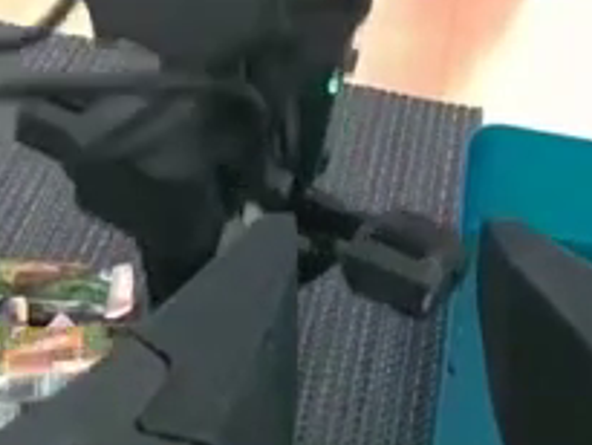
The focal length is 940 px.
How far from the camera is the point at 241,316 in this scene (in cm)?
8.3

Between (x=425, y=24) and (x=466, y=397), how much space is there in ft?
0.891

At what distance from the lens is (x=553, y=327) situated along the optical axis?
0.085m

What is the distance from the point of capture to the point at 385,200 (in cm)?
52.2

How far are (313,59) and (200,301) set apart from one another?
0.230 meters

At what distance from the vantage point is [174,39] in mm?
254

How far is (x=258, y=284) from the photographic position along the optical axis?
0.296 feet

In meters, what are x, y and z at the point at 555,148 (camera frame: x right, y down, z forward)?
(0.130, -0.037, 0.466)

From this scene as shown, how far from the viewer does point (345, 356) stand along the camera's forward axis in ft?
1.508

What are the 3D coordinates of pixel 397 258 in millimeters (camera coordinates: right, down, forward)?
(34, 12, 322)

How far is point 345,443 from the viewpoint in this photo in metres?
0.433

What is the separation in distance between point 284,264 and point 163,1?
17.1cm

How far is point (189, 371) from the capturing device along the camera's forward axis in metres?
0.072

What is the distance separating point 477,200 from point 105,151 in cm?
26.1

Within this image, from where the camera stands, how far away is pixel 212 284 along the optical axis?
0.089 meters

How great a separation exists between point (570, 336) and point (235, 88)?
202mm

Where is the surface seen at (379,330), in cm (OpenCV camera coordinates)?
(4.1, 5.2, 46.9)

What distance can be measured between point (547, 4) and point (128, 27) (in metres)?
0.450
